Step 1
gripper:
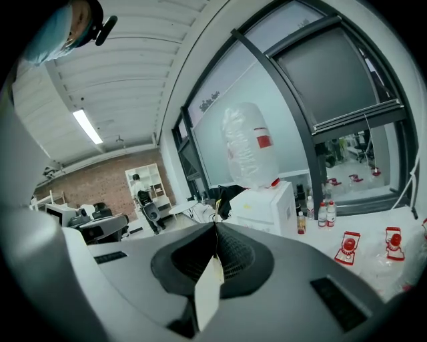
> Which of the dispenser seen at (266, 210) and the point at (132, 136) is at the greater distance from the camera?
point at (132, 136)
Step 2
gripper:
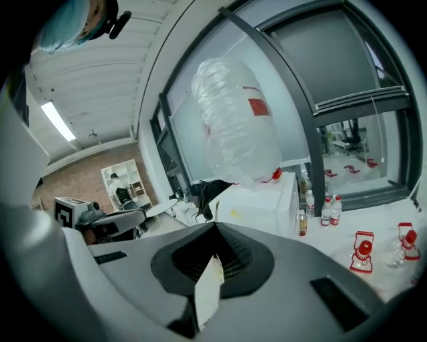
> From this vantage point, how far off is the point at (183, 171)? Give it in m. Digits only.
1.9
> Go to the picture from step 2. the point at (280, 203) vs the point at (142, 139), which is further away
point at (142, 139)
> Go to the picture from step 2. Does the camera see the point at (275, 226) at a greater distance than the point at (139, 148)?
nope
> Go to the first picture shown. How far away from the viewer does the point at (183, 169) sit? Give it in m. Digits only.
3.2
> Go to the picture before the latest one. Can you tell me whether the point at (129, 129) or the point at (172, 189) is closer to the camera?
point at (129, 129)
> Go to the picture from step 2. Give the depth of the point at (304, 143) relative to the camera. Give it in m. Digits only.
0.6
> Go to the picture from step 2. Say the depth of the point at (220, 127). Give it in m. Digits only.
0.3
